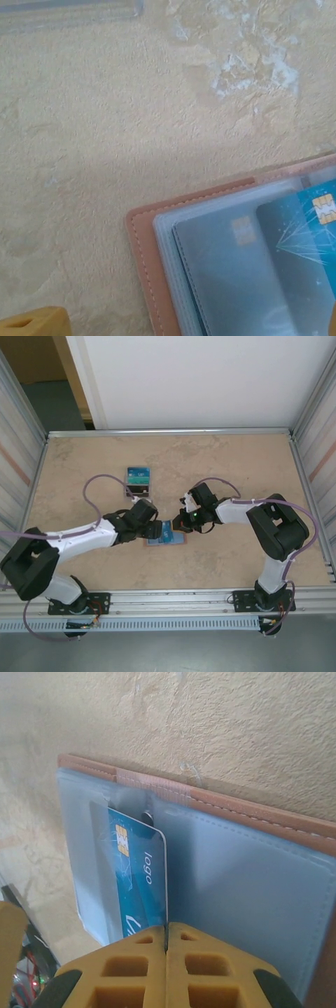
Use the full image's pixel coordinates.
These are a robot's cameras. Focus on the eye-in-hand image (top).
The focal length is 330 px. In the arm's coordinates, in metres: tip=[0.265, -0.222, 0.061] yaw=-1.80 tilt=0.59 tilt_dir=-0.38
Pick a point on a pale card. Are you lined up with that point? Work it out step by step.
Pale card: at (223, 284)
Where the gripper would land: (188, 297)
Offset right in the picture ≈ 0.014 m
Offset up in the picture ≈ 0.004 m
Picture right, in the arm's axes = (cos(yaw), sin(yaw)) = (cos(-1.80), sin(-1.80)) = (-0.227, -0.974)
Picture up, in the arm's axes = (-sin(yaw), cos(yaw)) = (0.974, -0.227)
Move = offset right · picture right + offset up · picture up = 0.014 · (-0.227, -0.974) + 0.004 · (0.974, -0.227) = (0.001, -0.015) m
Target = tip + move = (0.265, -0.222) + (0.001, -0.015) = (0.266, -0.237) m
Length of the move = √(0.001² + (-0.015)²) = 0.015 m
Lined up (within 0.02 m)? 0.015 < 0.02, so yes
